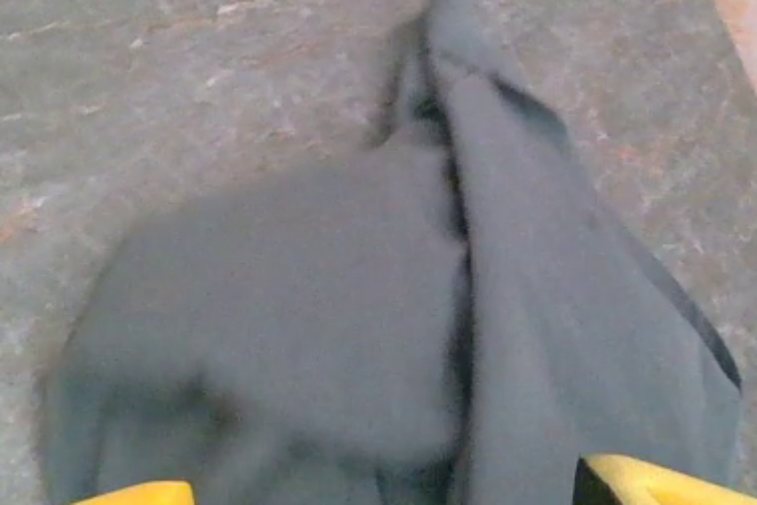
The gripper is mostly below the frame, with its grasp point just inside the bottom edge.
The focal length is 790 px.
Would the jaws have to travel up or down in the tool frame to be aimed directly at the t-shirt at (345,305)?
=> down
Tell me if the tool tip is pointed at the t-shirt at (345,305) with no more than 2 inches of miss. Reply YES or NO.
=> NO
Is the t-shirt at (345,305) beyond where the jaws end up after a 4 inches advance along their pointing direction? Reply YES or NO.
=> YES
